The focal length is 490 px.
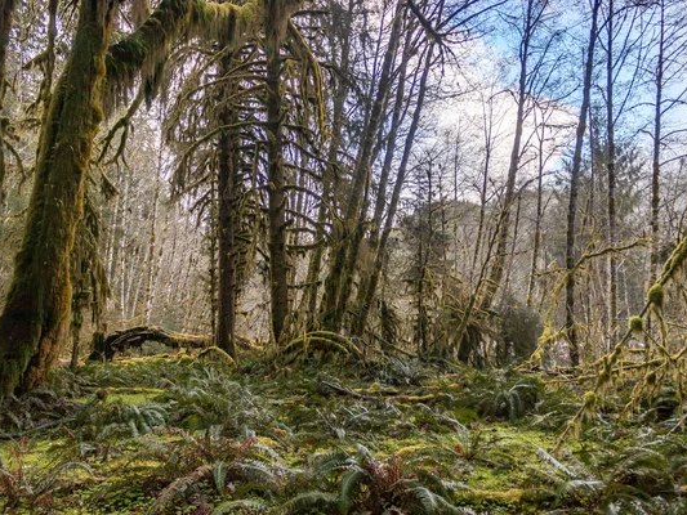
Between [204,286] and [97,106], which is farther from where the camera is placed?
[204,286]

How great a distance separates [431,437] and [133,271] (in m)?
22.1

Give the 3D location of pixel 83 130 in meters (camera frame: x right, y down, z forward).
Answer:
(-2.57, -1.25, 4.91)

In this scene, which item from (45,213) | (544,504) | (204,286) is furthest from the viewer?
(204,286)

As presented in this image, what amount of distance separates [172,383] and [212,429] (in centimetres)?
316

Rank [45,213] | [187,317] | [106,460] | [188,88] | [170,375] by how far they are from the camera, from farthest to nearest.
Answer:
1. [187,317]
2. [188,88]
3. [170,375]
4. [45,213]
5. [106,460]

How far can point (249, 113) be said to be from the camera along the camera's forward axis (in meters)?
9.82

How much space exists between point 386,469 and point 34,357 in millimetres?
3680

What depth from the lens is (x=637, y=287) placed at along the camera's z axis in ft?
81.0

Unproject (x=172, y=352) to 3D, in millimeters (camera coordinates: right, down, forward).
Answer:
(-4094, 2267, 11831)

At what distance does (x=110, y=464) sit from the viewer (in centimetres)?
301

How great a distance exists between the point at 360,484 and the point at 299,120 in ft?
25.6

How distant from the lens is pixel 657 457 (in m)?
2.47

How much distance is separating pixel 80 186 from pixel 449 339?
272 inches

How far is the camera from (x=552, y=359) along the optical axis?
10903 mm

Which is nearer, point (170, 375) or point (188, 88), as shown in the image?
point (170, 375)

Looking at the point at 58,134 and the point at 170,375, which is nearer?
the point at 58,134

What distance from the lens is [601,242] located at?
53.8 feet

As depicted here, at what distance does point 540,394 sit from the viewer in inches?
199

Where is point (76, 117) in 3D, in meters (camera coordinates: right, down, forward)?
(-2.62, -1.38, 4.89)

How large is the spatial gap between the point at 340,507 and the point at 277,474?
1.69ft

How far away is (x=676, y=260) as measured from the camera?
2.28m

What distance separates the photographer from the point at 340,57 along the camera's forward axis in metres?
11.6
